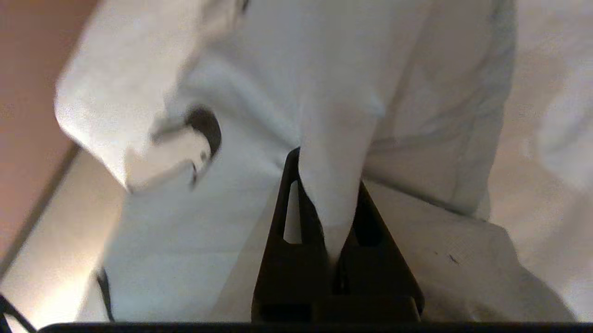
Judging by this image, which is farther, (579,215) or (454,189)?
(579,215)

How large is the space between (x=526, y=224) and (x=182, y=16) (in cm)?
56.9

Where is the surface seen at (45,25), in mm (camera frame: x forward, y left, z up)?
(1134, 965, 550)

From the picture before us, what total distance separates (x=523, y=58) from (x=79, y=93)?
2.331 feet

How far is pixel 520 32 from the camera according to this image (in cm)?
31.9

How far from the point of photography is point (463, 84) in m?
0.205

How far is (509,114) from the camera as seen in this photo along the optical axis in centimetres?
30.2

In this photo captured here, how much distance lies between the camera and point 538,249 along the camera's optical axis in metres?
0.264

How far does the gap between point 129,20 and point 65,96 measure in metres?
0.202

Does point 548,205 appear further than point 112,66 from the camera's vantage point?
No

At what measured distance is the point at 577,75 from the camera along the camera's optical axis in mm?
290

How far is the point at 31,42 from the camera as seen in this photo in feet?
3.709

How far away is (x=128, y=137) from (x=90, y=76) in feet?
0.607

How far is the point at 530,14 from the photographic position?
32.1cm

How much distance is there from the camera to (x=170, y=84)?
47.9 cm

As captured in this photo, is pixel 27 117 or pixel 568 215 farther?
pixel 27 117

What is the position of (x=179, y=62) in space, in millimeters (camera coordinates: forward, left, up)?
(483, 192, 172)

